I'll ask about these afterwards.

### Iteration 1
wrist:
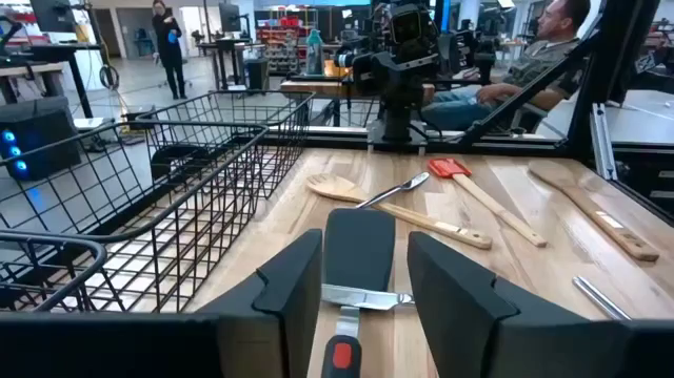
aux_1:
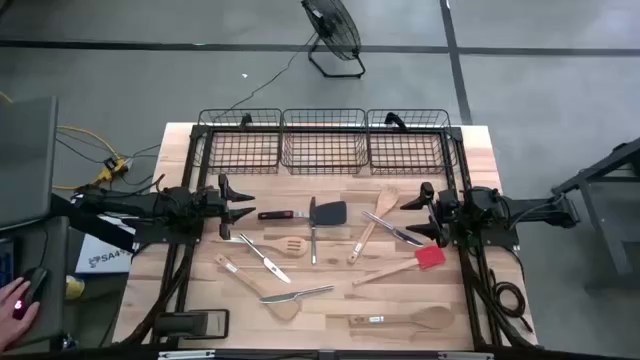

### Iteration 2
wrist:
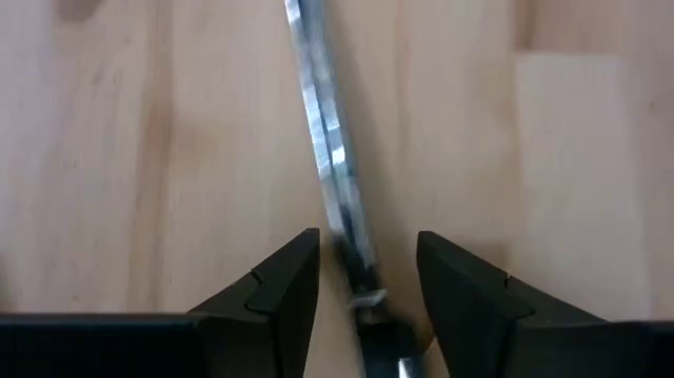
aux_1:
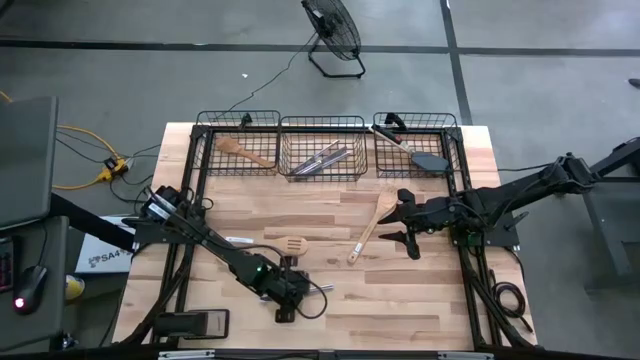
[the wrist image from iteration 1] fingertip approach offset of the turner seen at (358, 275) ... 171 mm

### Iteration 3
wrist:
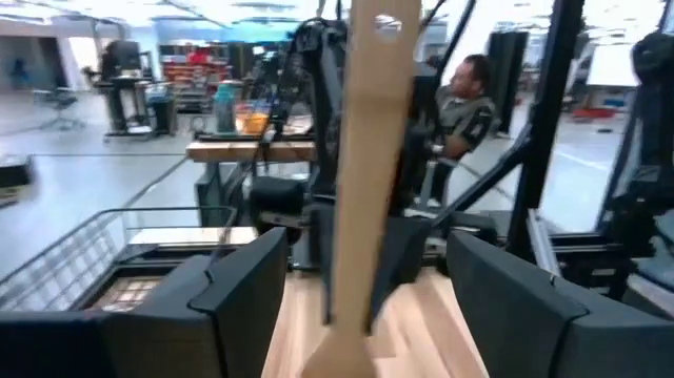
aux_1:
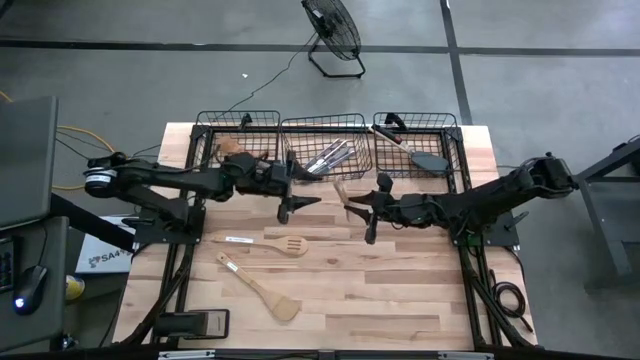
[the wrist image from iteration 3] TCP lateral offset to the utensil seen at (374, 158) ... right by 5 mm
